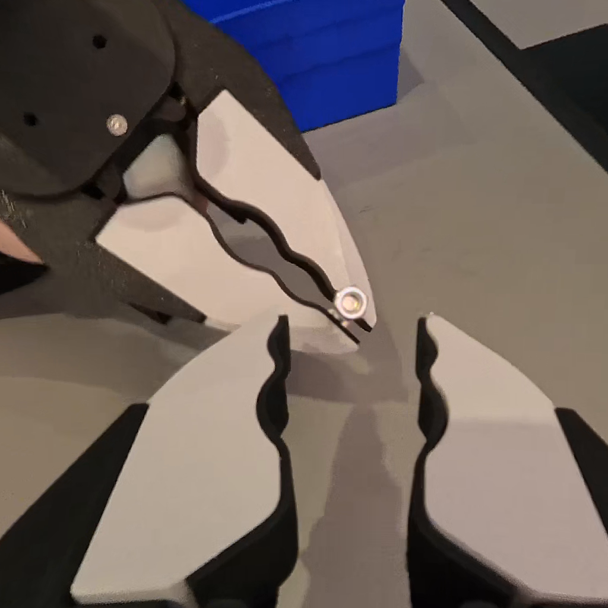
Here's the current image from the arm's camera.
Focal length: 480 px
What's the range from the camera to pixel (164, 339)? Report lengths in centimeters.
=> ~32.1 cm
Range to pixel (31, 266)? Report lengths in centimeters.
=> ~36.8 cm
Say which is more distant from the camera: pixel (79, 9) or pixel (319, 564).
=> pixel (319, 564)
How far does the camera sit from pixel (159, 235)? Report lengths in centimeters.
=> ~16.0 cm
